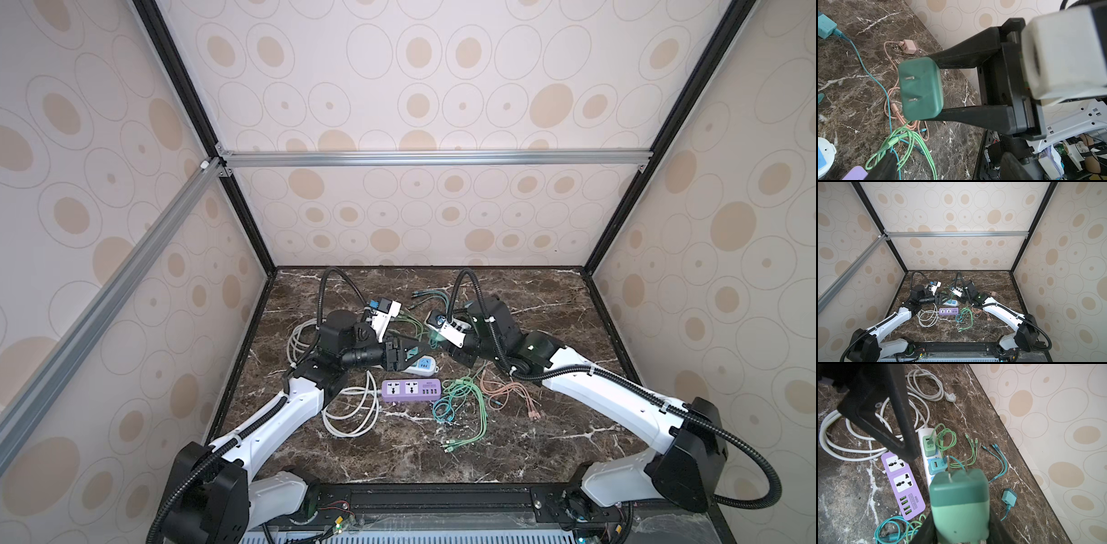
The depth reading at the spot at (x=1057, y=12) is 6 cm.
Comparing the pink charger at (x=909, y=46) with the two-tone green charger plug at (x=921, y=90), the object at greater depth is the pink charger.
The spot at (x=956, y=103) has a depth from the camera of 57 cm.
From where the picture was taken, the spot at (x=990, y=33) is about 13 cm away.
